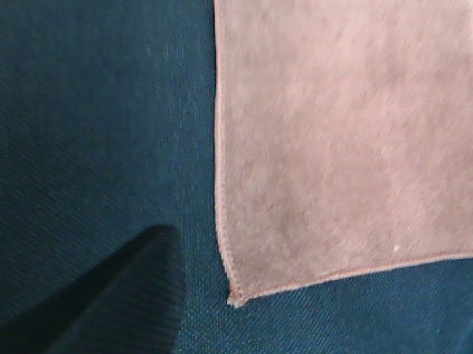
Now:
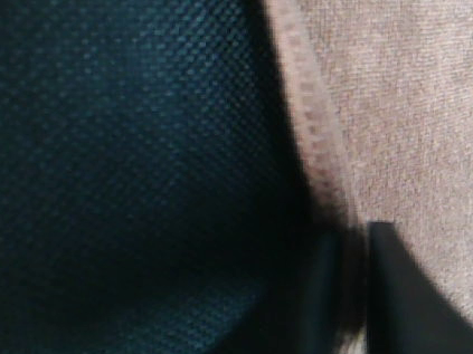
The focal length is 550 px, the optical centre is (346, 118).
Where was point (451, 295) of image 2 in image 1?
[370, 233]
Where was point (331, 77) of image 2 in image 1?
[279, 100]
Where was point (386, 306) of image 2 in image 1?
on the gripper
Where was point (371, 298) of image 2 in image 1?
on the gripper
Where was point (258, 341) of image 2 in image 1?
on the gripper
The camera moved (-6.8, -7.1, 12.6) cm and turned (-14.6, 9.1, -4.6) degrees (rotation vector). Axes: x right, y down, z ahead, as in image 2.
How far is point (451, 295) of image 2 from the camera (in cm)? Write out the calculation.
Same point in image 1: (370, 233)
Lens distortion: small
Without the rotation = (370, 233) rotated by (14.6, -9.1, 4.6) degrees = (279, 89)
Shift in y = 89 - 295 = -206 px
Pixels from centre = 89 - 118 = -29 px
Depth = (focal length × move down - pixels from centre × move ahead) / shift = (550 × (-7.1) - (-29) × 12.6) / (-206) = (-3905 - (-365.4)) / (-206) = -3539.6 / (-206) = 17.2 cm
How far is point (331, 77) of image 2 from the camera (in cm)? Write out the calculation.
Same point in image 1: (279, 100)
Lens distortion: small
Without the rotation = (279, 100) rotated by (14.6, -9.1, 4.6) degrees = (190, -58)
Shift in x = 190 - 331 = -141 px
Pixels from centre = 190 - 346 = -156 px
Depth = (focal length × move right - pixels from centre × move ahead) / shift = (550 × (-6.8) - (-156) × 12.6) / (-141) = (-3740 - (-1965.6)) / (-141) = -1774.4 / (-141) = 12.6 cm
